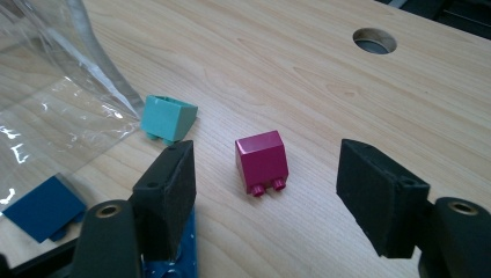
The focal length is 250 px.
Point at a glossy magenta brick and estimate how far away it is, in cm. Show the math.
Position in the image: (263, 160)
Edges: (255, 134), (268, 187)
Size in pixels = √((268 - 255)² + (187 - 134)²) = 55 px
Physical size ≈ 4.0 cm
Depth = focal length · physical size / size in pixels = 250 · 4.0 / 55 = 18.2 cm
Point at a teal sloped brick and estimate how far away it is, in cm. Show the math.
Position in the image: (168, 119)
Edges: (143, 112), (190, 128)
Size in pixels = √((190 - 143)² + (128 - 112)²) = 50 px
Physical size ≈ 3.8 cm
Depth = focal length · physical size / size in pixels = 250 · 3.8 / 50 = 19.0 cm
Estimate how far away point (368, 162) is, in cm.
8.3
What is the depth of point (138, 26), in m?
0.30
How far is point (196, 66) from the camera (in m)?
0.26
